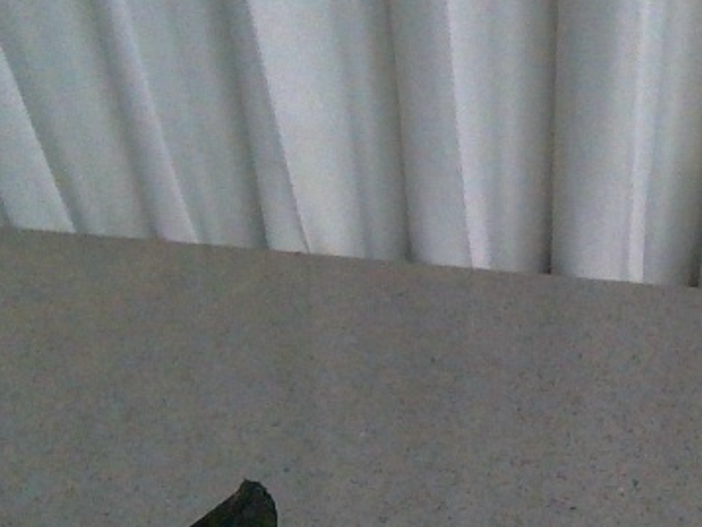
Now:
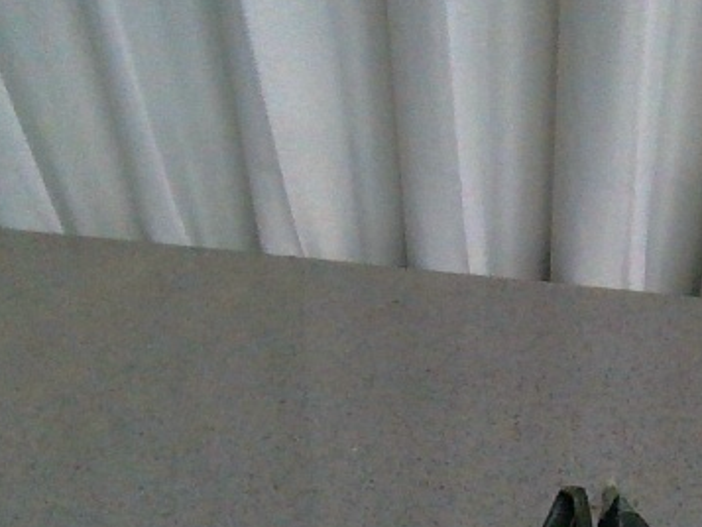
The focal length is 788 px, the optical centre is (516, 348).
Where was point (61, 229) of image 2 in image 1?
[73, 227]
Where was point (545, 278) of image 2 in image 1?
[546, 270]
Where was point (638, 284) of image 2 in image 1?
[636, 275]
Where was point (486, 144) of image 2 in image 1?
[487, 139]
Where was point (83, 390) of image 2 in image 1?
[97, 380]
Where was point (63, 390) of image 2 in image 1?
[78, 380]
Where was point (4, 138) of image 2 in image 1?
[16, 138]
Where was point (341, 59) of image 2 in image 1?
[345, 58]
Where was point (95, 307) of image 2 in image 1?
[106, 302]
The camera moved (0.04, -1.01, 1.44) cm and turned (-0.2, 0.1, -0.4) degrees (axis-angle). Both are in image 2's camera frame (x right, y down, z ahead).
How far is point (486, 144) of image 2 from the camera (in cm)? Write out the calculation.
Match in image 1: (487, 139)
Lens distortion: small
With the camera's turn undone = (487, 139) rotated by (0.2, -0.1, 0.4) degrees = (487, 136)
Shift in y = 136 - 144 = -8 px, too small to triangulate
Depth by eye ≈ 64.8 cm
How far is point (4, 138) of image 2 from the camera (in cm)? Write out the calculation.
Match in image 1: (16, 138)
Lens distortion: small
With the camera's turn undone = (16, 138) rotated by (0.2, -0.1, 0.4) degrees = (15, 131)
Shift in x = 15 - 4 = 11 px
Pixels from centre = 15 - 516 = -501 px
Depth = (focal length · move right - pixels from centre · move ahead) / shift = (788 · 0.04 - (-501) · 1.44) / 11 = (31.52 - (-721.44)) / 11 = 752.96 / 11 = 68.5 cm
